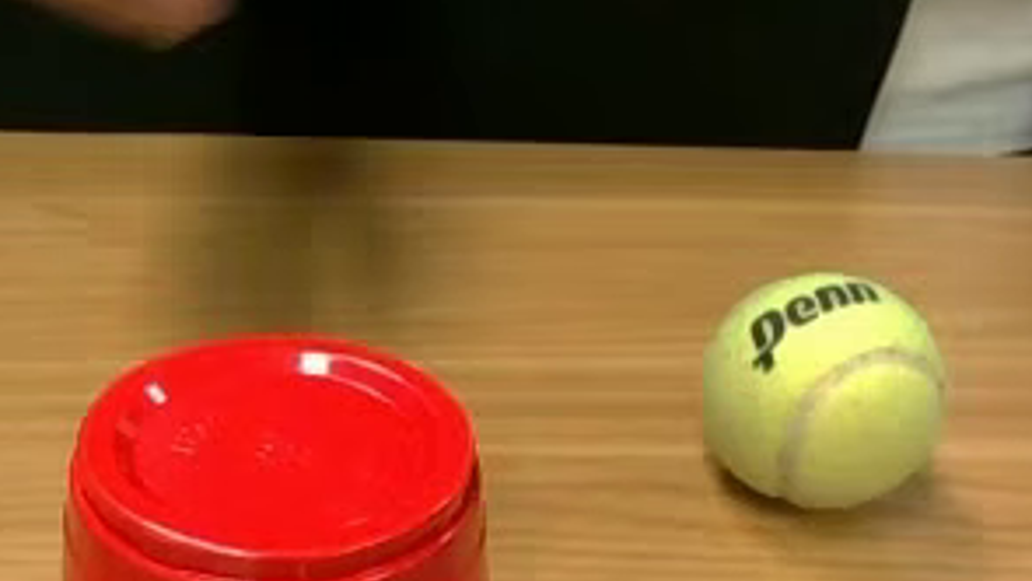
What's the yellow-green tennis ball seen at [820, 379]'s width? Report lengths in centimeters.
Something like 6.1 centimeters.
